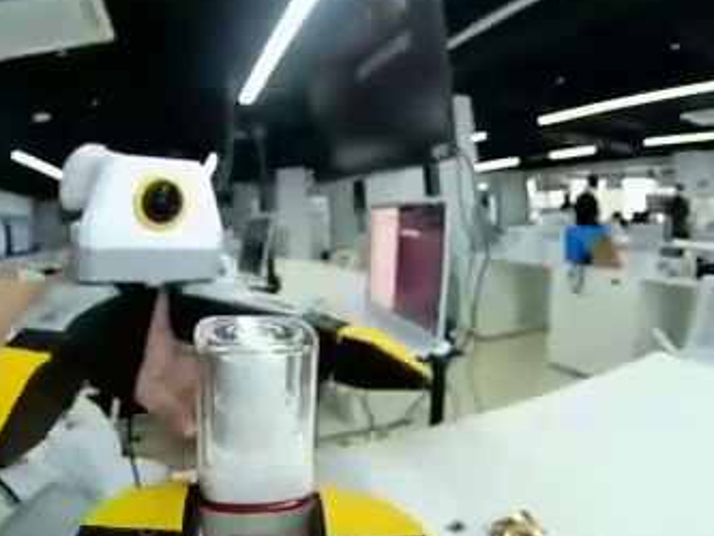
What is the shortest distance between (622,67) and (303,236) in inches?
163.69

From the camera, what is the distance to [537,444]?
0.65m

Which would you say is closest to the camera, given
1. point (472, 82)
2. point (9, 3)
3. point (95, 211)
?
point (95, 211)

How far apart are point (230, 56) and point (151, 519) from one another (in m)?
4.17

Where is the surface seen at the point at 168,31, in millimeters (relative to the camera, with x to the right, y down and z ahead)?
(-1392, -1902, 2998)

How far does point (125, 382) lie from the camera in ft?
0.77

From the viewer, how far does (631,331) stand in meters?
2.34

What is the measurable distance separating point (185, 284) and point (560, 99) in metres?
5.89

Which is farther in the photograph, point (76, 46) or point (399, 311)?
point (76, 46)

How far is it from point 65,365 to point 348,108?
2.740 feet

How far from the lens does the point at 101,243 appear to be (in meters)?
0.19

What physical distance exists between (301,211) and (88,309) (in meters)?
5.10

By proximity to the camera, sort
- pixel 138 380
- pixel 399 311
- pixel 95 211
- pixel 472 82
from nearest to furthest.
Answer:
pixel 95 211
pixel 138 380
pixel 399 311
pixel 472 82

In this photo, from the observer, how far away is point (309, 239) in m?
5.20

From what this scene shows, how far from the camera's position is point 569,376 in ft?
9.24

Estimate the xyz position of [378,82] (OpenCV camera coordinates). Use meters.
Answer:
(0.047, -0.317, 0.738)

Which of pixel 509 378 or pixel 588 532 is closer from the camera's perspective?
pixel 588 532

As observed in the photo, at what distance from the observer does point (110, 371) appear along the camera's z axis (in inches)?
8.92

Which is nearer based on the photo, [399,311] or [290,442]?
[290,442]

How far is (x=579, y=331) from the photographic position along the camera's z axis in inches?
107.67

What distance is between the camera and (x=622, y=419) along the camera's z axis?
687 mm

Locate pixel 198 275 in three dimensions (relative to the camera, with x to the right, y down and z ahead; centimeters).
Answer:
(-8.1, 0.4, 22.3)

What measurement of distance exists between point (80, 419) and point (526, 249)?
3283 mm
